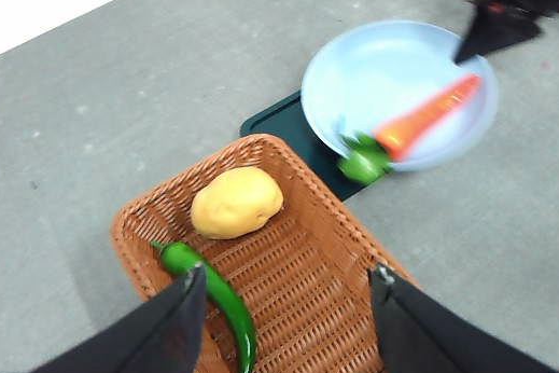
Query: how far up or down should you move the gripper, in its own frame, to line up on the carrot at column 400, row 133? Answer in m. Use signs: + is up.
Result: -0.068
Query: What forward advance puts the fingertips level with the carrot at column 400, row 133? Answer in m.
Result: 0.414
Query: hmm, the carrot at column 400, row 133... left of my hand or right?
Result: right
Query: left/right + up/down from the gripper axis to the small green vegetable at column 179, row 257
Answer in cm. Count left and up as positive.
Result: (10.6, -16.1)
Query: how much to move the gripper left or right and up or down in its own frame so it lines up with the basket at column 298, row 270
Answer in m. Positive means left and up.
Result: (-0.010, -0.179)
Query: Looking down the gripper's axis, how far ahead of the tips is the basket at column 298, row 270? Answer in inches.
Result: 12.1
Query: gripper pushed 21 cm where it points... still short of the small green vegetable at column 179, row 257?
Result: Yes
